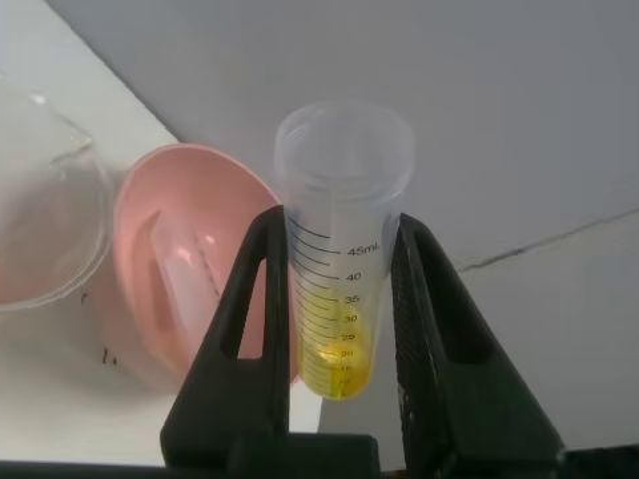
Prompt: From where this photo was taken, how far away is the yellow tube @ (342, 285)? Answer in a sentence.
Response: The yellow tube @ (342, 285) lies at roughly 0.121 m from the camera.

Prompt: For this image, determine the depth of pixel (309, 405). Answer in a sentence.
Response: Pixel (309, 405) appears at a camera distance of 0.365 m.

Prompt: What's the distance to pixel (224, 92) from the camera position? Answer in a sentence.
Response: Pixel (224, 92) appears at a camera distance of 0.317 m.

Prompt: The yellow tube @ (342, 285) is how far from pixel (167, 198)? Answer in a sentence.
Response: Pixel (167, 198) and the yellow tube @ (342, 285) are 0.178 m apart.

